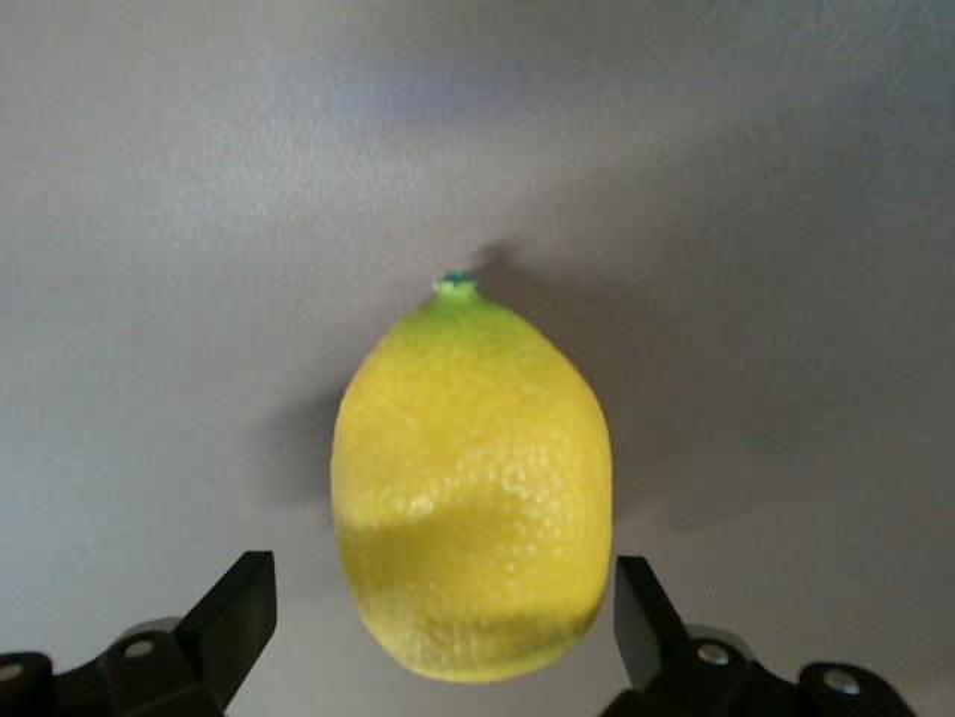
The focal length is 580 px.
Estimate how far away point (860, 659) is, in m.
0.189
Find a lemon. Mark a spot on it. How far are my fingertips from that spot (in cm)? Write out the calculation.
Where the fingertips would meet: pixel (445, 583), depth ≈ 16.4 cm
Lemon: pixel (469, 478), depth ≈ 10.3 cm
Forward = object depth - fingertip depth = 10.3 - 16.4 = -6.1 cm
Right of the fingertips ≈ 0.8 cm
Down from the fingertips ≈ -4.2 cm
Straight-line distance = sqrt(forward^2 + right^2 + down^2) = sqrt((-6.1)^2 + 0.8^2 + (-4.2)^2) = 7.4 cm
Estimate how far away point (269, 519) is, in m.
0.179
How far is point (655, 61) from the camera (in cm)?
12.2
